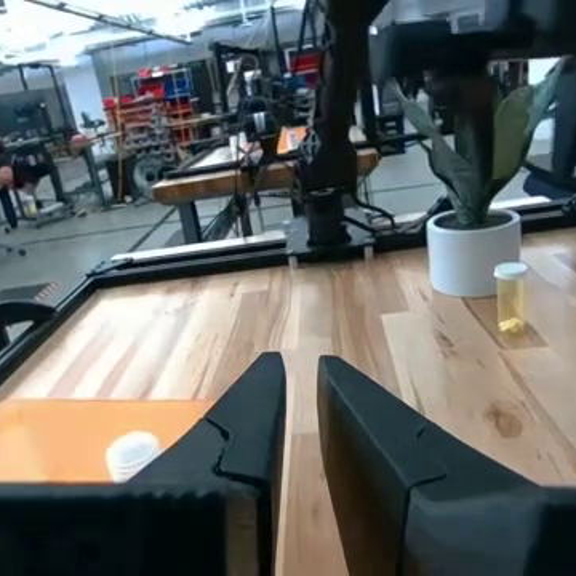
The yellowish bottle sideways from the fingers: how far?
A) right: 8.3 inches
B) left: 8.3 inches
A
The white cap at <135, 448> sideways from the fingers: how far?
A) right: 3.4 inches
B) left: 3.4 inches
B
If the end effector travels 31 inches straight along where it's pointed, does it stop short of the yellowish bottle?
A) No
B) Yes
A
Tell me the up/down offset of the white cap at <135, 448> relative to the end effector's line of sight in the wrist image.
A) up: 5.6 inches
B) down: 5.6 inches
B
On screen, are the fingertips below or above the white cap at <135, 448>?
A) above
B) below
A
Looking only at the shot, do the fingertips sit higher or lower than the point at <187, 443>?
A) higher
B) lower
A
